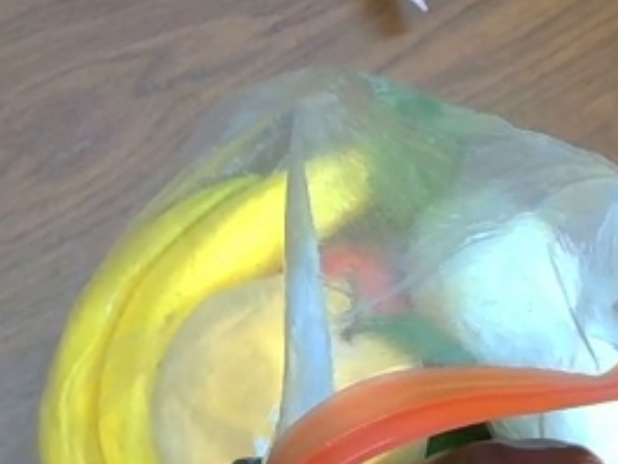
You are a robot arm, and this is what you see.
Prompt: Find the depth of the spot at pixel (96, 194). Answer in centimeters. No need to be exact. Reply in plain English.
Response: Roughly 35 centimeters from the viewpoint.

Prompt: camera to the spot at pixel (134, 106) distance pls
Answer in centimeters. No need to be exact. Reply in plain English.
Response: It's about 36 centimeters away.

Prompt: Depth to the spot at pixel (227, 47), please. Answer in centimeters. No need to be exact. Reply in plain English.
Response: I'd say 37 centimeters.

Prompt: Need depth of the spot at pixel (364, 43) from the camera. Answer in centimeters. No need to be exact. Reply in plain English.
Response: Estimated at 38 centimeters.

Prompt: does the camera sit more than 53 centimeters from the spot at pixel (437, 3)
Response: No.

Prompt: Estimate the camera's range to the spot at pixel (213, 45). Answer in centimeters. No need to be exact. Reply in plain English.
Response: 37 centimeters from the camera.

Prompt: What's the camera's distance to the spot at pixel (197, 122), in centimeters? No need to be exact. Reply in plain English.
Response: Roughly 36 centimeters.

